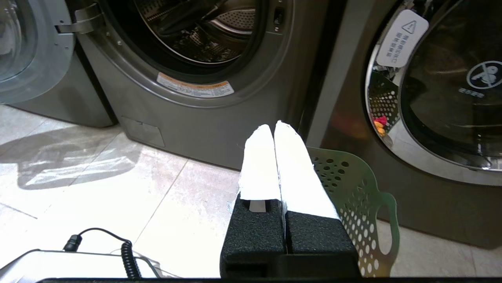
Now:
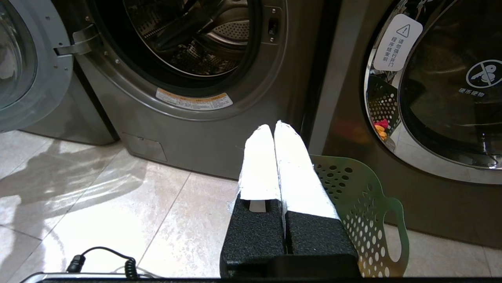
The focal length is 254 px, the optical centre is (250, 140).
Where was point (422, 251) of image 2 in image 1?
[412, 248]
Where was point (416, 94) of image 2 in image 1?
[417, 92]
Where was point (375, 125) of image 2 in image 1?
[375, 121]
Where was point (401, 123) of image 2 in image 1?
[399, 121]
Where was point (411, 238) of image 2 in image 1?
[402, 235]
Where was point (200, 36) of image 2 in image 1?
[204, 23]
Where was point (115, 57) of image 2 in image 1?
[117, 39]
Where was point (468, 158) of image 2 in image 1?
[463, 159]
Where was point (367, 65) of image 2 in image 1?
[370, 61]
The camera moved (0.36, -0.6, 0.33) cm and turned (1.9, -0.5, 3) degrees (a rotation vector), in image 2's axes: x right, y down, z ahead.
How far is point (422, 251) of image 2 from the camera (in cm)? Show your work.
In image 1: (412, 248)
Lens distortion: small
Without the rotation = (412, 248) rotated by (-1.9, 0.5, -3) degrees = (423, 250)
Disparity in x = 423 - 422 = 1 px, too small to triangulate
Depth by eye ≈ 76.7 cm
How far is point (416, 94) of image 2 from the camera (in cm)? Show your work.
In image 1: (417, 92)
Lens distortion: small
Without the rotation = (417, 92) rotated by (-1.9, 0.5, -3) degrees = (417, 92)
Disparity in y = 92 - 94 = -2 px, too small to triangulate
Depth by eye ≈ 50.1 cm
